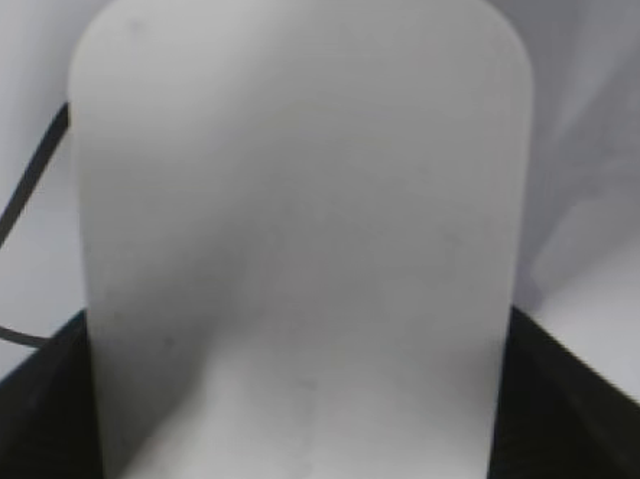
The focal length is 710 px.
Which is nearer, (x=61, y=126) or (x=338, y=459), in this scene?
(x=338, y=459)

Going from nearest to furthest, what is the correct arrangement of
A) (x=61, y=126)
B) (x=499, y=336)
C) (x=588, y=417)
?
1. (x=588, y=417)
2. (x=499, y=336)
3. (x=61, y=126)

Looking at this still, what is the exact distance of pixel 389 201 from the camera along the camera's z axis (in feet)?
0.317

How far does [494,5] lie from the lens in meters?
0.131

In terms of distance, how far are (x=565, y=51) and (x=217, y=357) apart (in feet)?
0.284

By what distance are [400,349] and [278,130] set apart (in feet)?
0.118

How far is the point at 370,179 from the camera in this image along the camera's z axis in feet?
0.314

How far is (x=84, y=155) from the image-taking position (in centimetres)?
9.4

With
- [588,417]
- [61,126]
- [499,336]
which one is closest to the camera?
[588,417]

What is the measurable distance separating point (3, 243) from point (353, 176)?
0.095 metres

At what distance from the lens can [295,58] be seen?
9.0 centimetres

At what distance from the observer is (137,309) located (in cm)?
10.0

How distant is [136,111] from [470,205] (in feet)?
0.154

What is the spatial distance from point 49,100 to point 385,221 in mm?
80

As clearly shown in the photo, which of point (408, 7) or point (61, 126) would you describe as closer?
point (408, 7)

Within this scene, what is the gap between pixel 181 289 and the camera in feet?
0.325

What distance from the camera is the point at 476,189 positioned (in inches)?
3.84

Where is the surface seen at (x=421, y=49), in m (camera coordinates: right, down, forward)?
(0.013, -0.025, 0.092)

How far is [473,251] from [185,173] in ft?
0.135

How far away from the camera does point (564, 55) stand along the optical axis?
13.4 centimetres

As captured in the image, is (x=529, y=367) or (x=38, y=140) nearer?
(x=529, y=367)

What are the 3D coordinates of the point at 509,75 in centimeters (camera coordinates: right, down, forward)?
(2.5, -2.2, 9.4)

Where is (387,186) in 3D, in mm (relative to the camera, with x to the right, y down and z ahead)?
(9, -7, 96)
